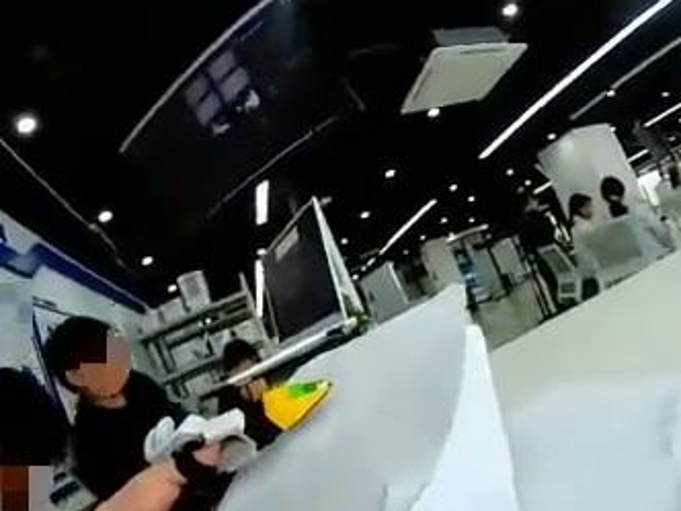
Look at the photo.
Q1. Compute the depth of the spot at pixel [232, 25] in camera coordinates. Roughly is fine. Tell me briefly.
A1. The distance from the camera to the spot at pixel [232, 25] is 847 mm.

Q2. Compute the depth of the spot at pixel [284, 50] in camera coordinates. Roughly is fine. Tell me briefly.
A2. The distance from the camera to the spot at pixel [284, 50] is 827 mm.

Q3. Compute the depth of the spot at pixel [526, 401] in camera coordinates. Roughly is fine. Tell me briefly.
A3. The distance from the camera to the spot at pixel [526, 401] is 356 mm.

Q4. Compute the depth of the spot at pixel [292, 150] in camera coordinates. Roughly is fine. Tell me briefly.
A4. The distance from the camera to the spot at pixel [292, 150] is 887 mm.

